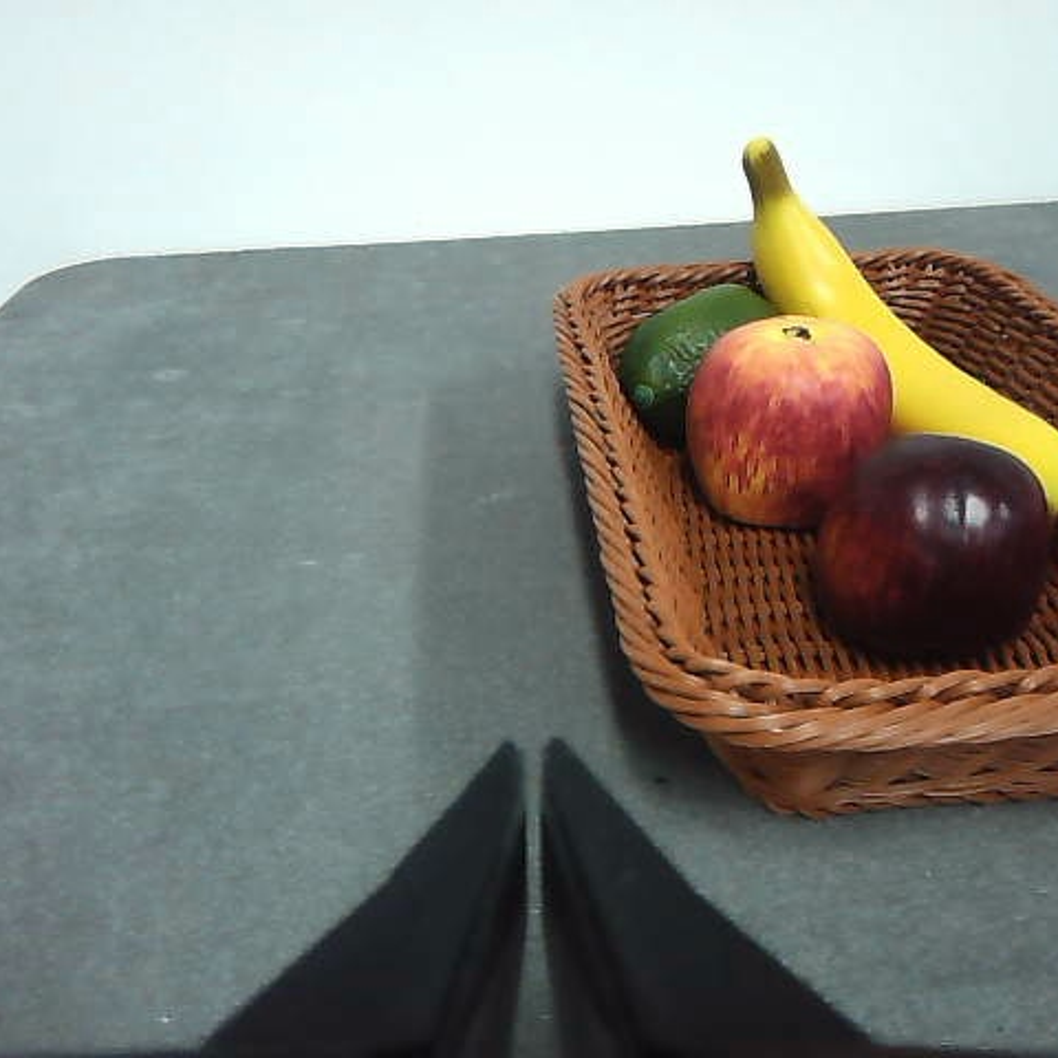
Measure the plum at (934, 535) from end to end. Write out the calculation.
Real size ≈ 6.4 cm
Edge pixels: (910, 659), (954, 437)
Size in the image = √((954 - 910)² + (659 - 437)²) = 226 px
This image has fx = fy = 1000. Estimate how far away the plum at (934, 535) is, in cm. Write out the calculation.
Depth = focal length · real size / size in the image = 1000 · 6.4 / 226 = 28.3 cm
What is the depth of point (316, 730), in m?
0.296
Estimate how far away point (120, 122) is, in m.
0.648
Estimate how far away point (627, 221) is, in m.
0.713
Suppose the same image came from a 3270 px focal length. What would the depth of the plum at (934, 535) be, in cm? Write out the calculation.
Depth = focal length · real size / size in the image = 3270 · 6.4 / 226 = 92.6 cm
